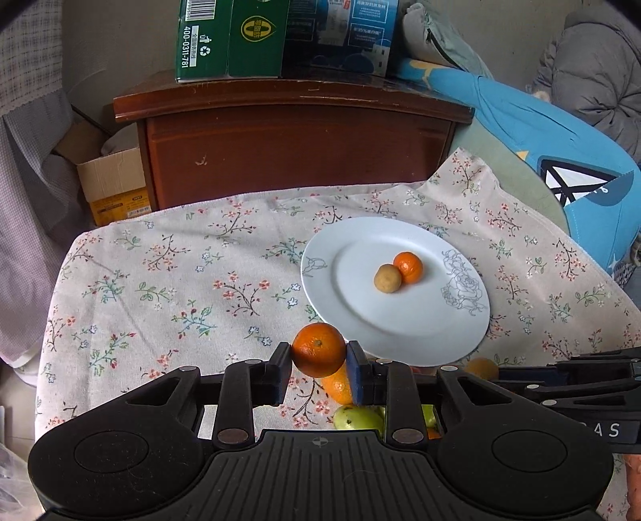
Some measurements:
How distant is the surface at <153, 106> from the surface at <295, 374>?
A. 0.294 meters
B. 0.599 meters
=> A
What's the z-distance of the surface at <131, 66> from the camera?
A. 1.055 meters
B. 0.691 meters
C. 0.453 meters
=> C
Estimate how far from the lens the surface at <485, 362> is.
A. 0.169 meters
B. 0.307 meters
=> A
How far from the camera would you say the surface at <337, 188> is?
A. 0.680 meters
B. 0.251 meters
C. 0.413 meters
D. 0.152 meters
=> C
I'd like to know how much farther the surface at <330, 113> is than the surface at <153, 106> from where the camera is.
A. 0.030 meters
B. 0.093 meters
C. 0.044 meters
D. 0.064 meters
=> B
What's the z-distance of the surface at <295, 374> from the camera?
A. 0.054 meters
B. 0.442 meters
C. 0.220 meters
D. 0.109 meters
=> C
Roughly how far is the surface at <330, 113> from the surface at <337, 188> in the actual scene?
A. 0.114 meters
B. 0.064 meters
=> A
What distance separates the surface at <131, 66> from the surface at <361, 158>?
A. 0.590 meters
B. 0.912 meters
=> A
